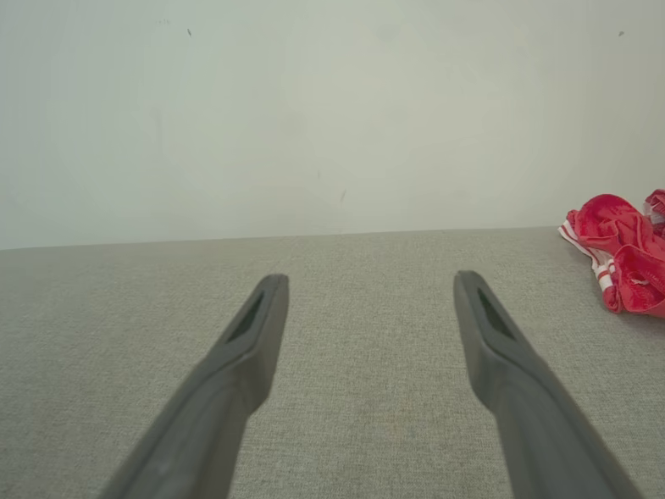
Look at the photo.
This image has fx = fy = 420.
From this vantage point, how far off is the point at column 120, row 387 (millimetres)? roughly 276 millimetres
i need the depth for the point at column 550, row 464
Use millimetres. roughly 60 millimetres
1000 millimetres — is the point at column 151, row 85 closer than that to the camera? yep
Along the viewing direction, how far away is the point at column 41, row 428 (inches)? roughly 10.1 inches
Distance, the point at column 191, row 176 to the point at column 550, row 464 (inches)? roughly 27.9 inches
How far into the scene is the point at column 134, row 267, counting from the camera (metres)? roughly 0.447 metres
